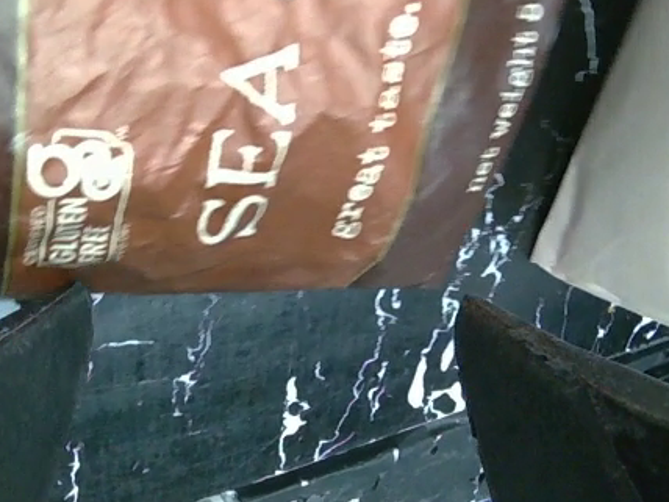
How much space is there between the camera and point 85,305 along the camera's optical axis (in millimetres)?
141

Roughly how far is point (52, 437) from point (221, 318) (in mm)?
77

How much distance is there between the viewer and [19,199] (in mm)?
113

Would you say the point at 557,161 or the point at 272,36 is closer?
the point at 272,36

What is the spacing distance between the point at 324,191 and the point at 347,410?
4.90 inches

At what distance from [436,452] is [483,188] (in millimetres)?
160

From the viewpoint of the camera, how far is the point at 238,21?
12.1 cm

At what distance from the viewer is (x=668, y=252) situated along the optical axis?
0.719ft

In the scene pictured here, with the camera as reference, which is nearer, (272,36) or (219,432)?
(272,36)

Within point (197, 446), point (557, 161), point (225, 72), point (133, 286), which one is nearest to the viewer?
point (225, 72)

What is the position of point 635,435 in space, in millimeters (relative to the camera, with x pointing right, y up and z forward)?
(36, -22, 78)

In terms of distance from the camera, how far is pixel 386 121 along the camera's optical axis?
14.9cm

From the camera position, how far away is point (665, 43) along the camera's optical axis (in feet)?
0.693

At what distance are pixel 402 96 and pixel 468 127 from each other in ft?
0.089

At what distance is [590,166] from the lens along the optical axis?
242mm

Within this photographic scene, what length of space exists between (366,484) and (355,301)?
10.0 cm

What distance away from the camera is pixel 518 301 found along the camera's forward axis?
0.286 meters

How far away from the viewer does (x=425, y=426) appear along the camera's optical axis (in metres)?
0.285

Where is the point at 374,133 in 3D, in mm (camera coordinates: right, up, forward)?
(9, 28, 149)

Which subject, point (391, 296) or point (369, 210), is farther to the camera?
point (391, 296)

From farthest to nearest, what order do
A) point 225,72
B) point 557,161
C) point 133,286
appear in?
point 557,161, point 133,286, point 225,72

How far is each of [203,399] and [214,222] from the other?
0.086 metres

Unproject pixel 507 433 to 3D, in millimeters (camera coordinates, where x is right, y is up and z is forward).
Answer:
(32, -34, 119)
